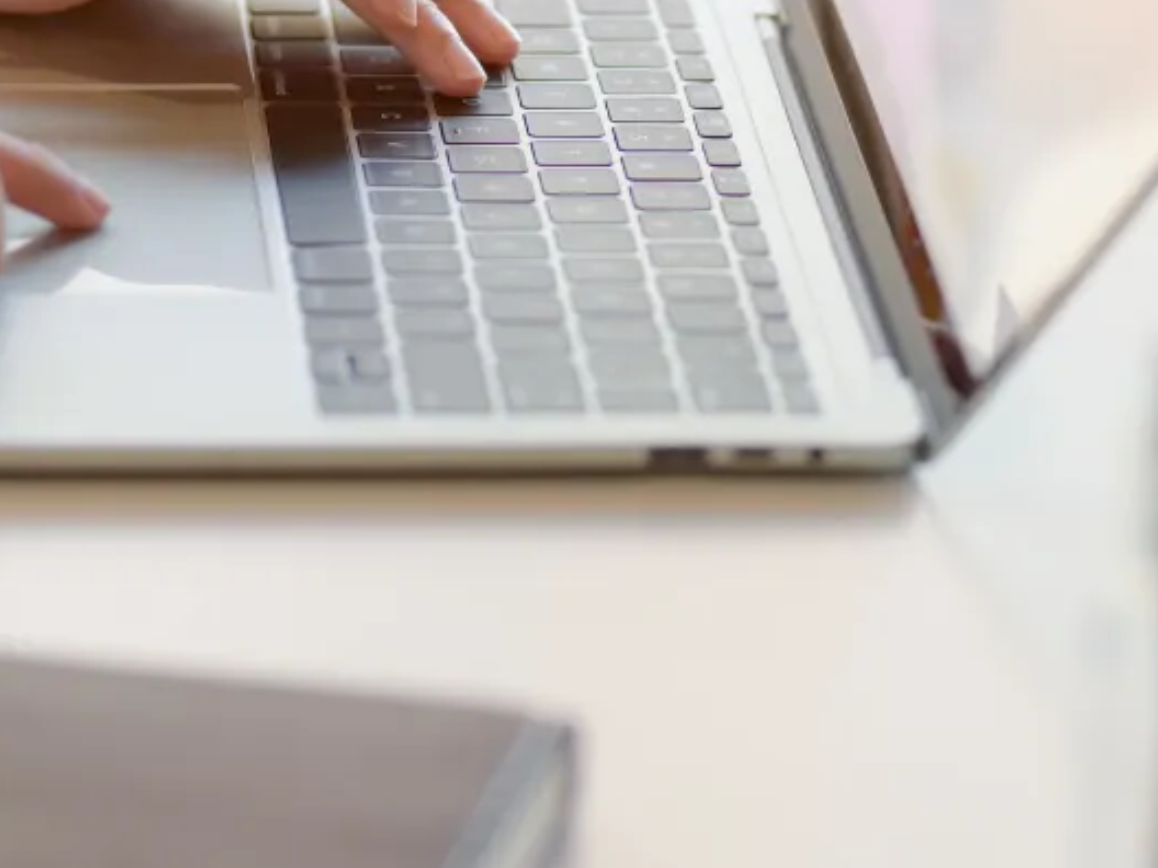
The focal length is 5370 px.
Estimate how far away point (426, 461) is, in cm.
98.0
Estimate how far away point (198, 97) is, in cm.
112.8
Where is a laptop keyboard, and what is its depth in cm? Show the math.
Location: (523, 215)
Endpoints: (270, 123), (801, 340)
Size in the image = sqrt((801 - 270)**2 + (340 - 123)**2) = 574 px
Real size ~ 11.3 cm
Distance from the camera = focal length * real size / size in the image = 5370 * 11.3 / 574 = 105.7 cm
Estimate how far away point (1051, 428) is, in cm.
100.0
